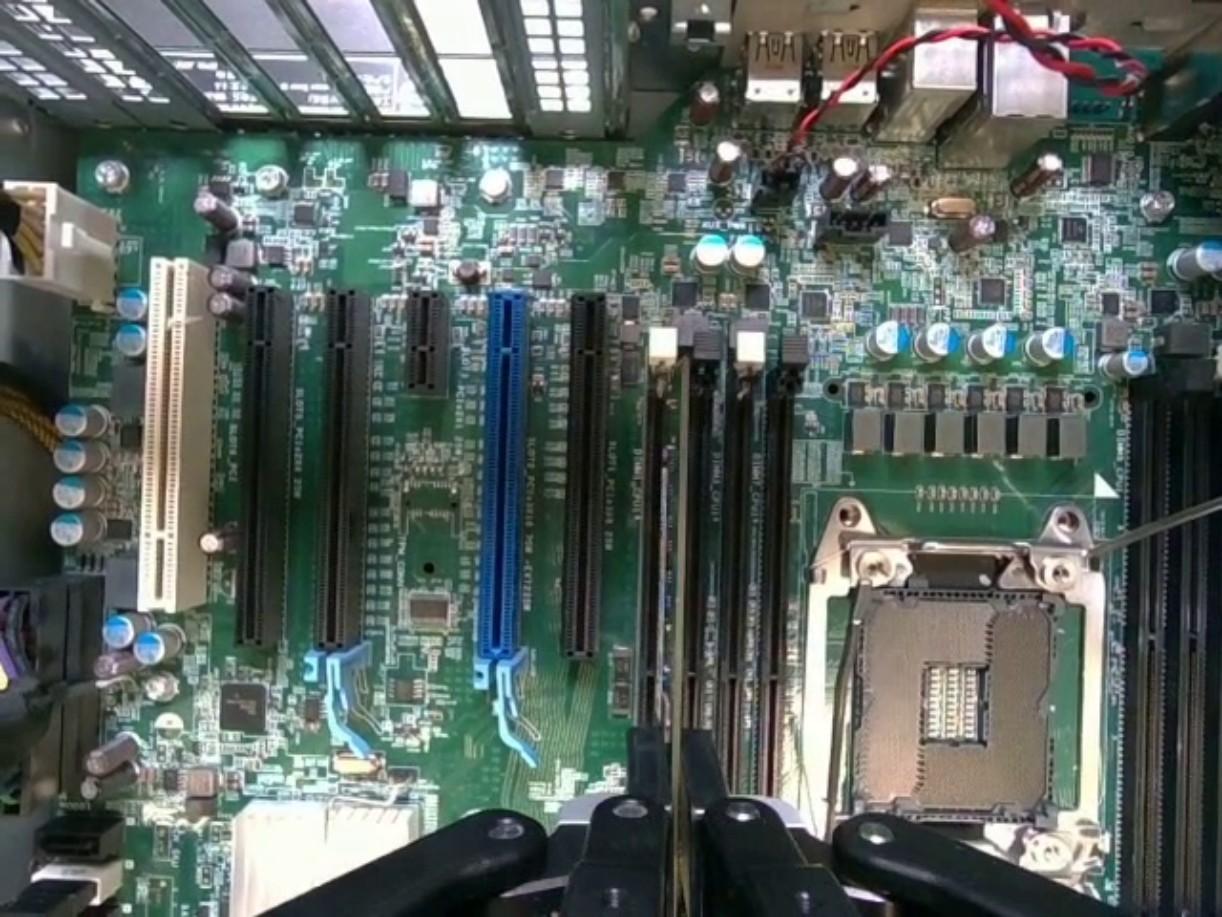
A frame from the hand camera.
Which way, right or left, is the wrong direction to pan the camera to centre the green motherboard at (379, 218)?
1) right
2) left
1

If you stood in front of the camera, facing it, which way, right or left, would you turn your head to look straight at the green motherboard at (379, 218)?
1) right
2) left
1

